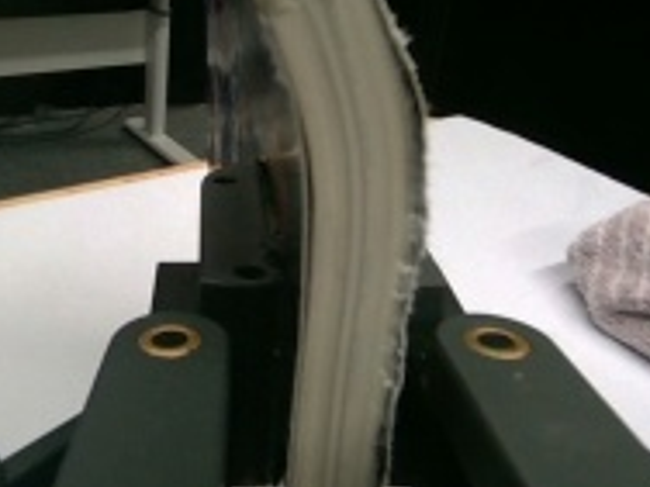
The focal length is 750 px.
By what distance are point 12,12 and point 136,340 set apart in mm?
1908

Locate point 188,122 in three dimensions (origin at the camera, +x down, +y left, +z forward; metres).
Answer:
(-0.364, 0.412, 2.204)

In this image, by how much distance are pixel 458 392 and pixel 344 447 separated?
12mm

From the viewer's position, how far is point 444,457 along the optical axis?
0.261 ft

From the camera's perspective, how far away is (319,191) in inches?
2.38

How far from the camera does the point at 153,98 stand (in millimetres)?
1953

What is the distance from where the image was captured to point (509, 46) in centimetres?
173.9

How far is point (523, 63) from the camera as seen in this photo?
1717 millimetres

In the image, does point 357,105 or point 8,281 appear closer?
point 357,105

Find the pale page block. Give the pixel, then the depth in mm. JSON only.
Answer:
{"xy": [354, 233], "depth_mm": 62}

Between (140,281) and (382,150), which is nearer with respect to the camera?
(382,150)

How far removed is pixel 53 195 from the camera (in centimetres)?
46.0

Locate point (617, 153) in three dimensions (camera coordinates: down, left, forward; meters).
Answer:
(-0.182, -0.568, 1.567)

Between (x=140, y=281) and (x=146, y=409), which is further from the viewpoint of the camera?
(x=140, y=281)

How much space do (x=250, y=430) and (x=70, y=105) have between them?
87.10 inches

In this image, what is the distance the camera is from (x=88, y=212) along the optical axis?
45.0 centimetres

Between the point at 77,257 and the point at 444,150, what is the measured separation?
13.05 inches

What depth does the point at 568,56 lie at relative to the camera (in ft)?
5.306
